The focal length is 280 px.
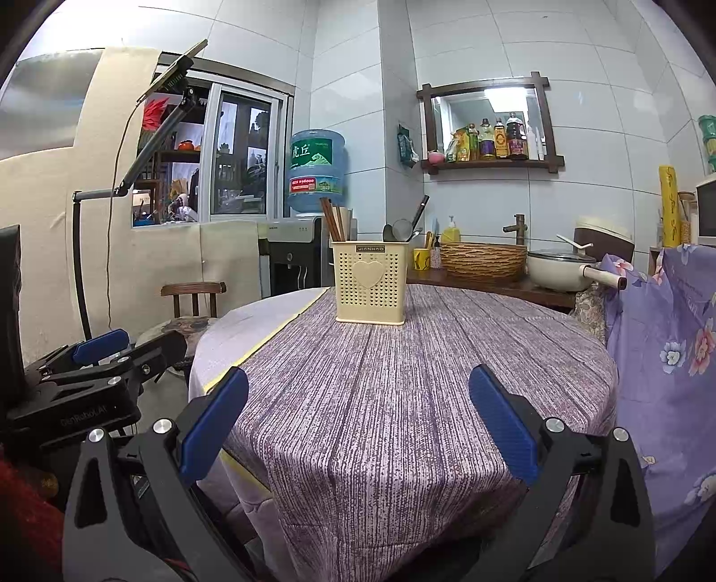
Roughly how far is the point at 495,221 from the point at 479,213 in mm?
95

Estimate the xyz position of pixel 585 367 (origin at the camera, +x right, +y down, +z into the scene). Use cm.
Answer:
(31.6, 10.9, 27.8)

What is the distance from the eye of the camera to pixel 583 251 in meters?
0.72

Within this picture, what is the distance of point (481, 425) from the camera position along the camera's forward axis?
0.21 meters

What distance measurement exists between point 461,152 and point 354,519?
1.43 m

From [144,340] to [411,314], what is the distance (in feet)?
2.45

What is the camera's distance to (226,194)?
3.676 ft

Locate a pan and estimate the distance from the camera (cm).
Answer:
(560, 269), 71.2 cm

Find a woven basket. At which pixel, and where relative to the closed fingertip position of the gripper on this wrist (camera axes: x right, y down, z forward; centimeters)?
(483, 260), offset (44.7, -14.2, 78.7)

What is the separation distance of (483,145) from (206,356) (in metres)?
1.36

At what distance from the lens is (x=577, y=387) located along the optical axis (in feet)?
0.79

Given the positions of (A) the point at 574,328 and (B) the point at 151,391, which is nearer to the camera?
(A) the point at 574,328

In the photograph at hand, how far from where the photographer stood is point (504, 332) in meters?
0.44

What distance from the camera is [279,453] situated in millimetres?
189

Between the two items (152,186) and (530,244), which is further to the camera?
(530,244)

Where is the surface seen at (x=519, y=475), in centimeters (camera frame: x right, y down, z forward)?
(5.2, 6.0, 6.3)

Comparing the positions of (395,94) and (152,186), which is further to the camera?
(395,94)

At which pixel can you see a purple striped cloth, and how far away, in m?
[425, 381], 0.304 m

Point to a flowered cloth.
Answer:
[671, 336]

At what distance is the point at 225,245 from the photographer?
42.83 inches

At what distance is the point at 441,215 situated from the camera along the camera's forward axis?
1.39m
